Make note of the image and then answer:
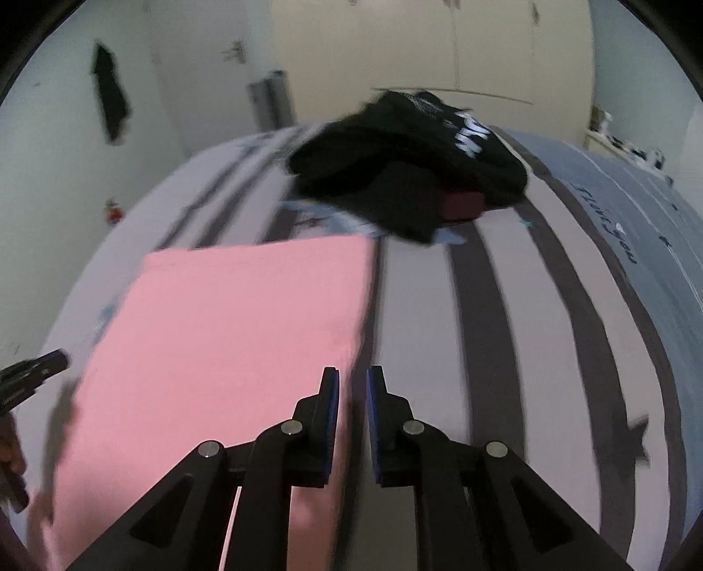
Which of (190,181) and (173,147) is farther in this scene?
(173,147)

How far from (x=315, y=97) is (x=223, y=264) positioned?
4.070 ft

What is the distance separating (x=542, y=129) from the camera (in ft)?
3.042

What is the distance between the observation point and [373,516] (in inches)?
4.35

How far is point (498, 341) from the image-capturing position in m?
0.161

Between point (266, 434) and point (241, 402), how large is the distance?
0.301 feet

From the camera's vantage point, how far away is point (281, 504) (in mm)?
49

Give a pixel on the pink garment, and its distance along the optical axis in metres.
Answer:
(237,330), 0.186 metres

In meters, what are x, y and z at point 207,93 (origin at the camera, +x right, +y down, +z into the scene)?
(-1.075, -1.583, 1.331)

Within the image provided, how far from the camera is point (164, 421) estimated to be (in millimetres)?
146

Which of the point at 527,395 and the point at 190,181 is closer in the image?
the point at 527,395

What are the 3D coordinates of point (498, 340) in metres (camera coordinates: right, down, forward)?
(0.098, 0.022, 0.162)

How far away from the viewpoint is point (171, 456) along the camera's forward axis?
0.428 feet

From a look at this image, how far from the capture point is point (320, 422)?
3.30 inches

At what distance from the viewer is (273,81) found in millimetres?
1023

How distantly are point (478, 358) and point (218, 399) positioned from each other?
16.9 centimetres

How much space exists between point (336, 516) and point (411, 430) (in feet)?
0.279

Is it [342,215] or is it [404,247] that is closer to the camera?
[404,247]
